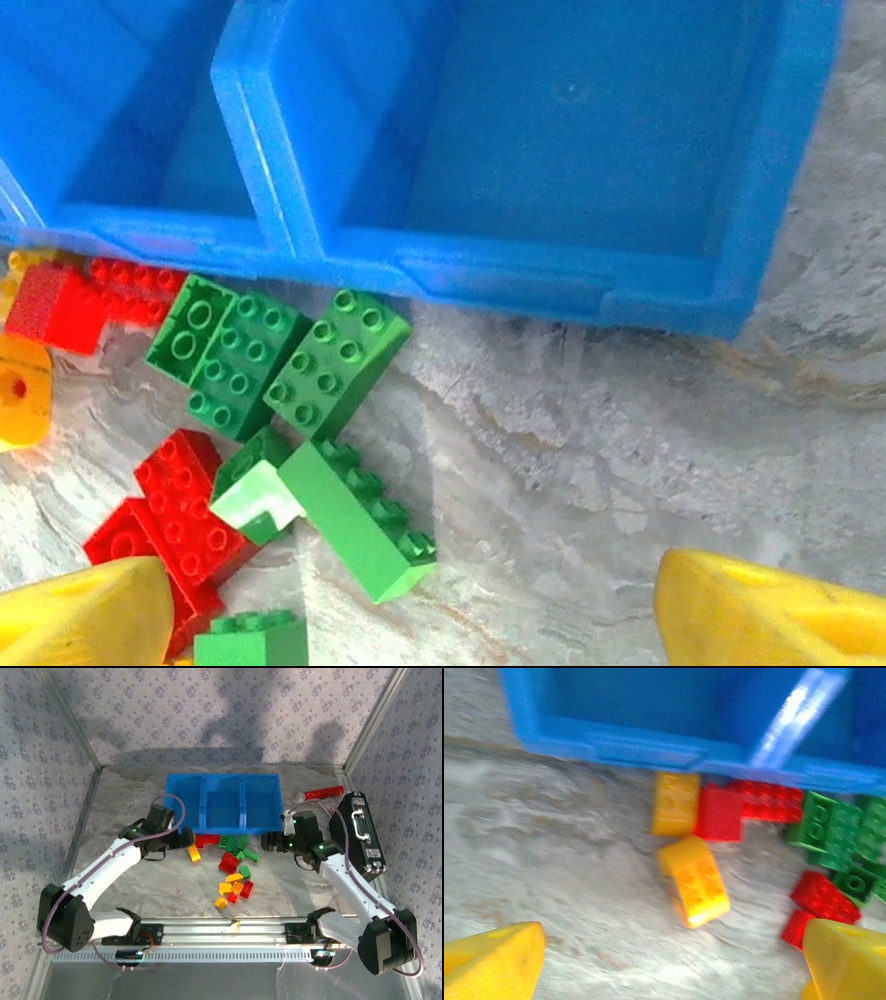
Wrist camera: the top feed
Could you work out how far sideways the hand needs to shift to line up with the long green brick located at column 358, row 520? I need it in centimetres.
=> left 1.9 cm
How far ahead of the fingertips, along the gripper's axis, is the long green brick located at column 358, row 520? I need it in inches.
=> ~3.9 in
